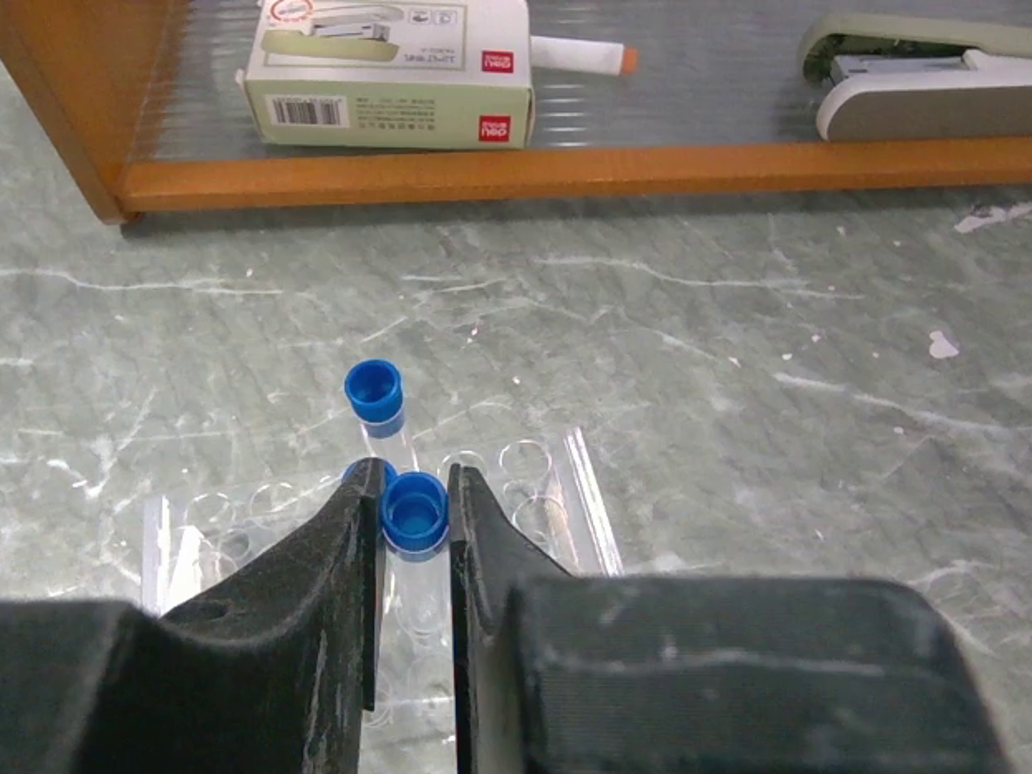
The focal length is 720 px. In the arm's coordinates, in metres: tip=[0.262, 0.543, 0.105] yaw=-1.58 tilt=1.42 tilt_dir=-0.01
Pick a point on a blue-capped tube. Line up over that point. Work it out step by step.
Blue-capped tube: pixel (414, 519)
Going straight down, the gripper lands at: (431, 606)
Gap right in the picture ≈ -0.001 m
Gap up in the picture ≈ -0.010 m, ignoring height (the point only appears above the landing spot because of the viewpoint)
Picture right, in the arm's axes = (cos(yaw), sin(yaw)) = (cos(-1.58), sin(-1.58)) = (-0.009, -1.000)
Picture up, in the arm's axes = (-sin(yaw), cos(yaw)) = (1.000, -0.009)
Move = gap right · picture right + gap up · picture up = -0.001 · (-0.009, -1.000) + (-0.010) · (1.000, -0.009) = (-0.010, 0.001) m
Goal = tip + move = (0.262, 0.543) + (-0.010, 0.001) = (0.252, 0.544) m
Distance to move = √((-0.010)² + 0.001²) = 0.010 m
Already lined up (within 0.02 m)? 0.010 < 0.02, so yes
